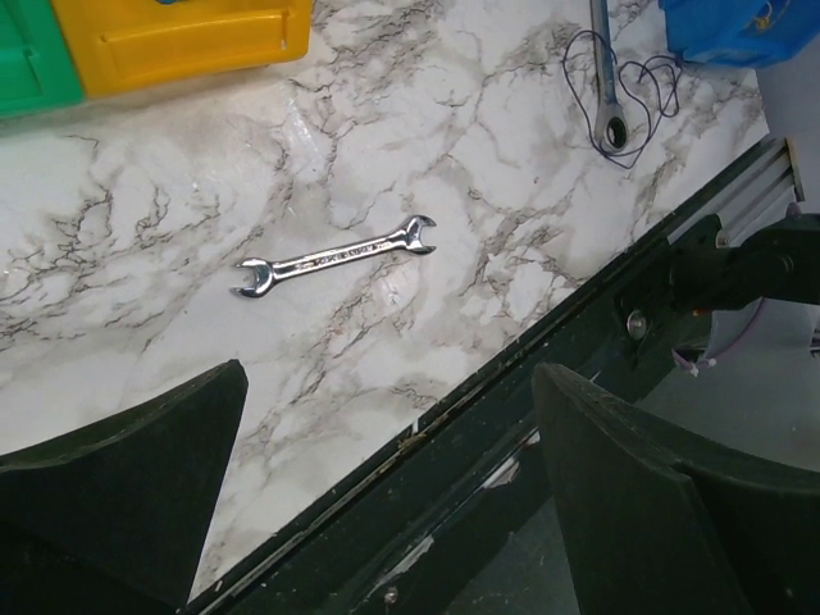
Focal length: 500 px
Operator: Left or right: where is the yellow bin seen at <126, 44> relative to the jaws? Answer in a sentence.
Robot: Measured against the claw, the yellow bin seen at <126, 44> lies left.
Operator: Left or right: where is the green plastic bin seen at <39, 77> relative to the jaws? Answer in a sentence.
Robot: Measured against the claw, the green plastic bin seen at <39, 77> lies left.
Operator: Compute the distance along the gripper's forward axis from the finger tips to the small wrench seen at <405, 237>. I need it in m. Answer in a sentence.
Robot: Depth-wise, along the approach, the small wrench seen at <405, 237> lies in front of the fingers by 0.19m.
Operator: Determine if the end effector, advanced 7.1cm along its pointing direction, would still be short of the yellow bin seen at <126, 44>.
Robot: yes
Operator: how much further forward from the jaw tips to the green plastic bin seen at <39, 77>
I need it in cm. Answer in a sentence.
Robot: Counting only the direction the gripper points, the green plastic bin seen at <39, 77> is ahead of the jaw tips by 14cm.
